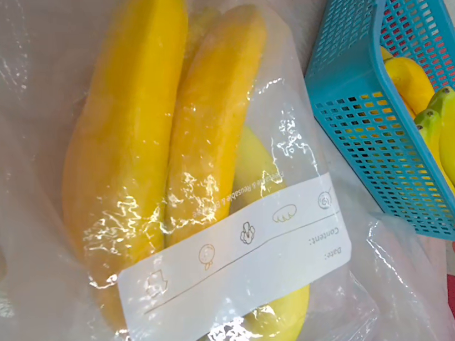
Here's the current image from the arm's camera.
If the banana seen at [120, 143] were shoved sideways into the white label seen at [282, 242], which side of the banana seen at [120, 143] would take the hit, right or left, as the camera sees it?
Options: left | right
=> right
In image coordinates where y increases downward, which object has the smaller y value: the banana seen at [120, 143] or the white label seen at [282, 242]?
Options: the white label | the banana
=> the banana
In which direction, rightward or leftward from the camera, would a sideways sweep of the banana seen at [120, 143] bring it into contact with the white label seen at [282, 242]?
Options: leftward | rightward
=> rightward
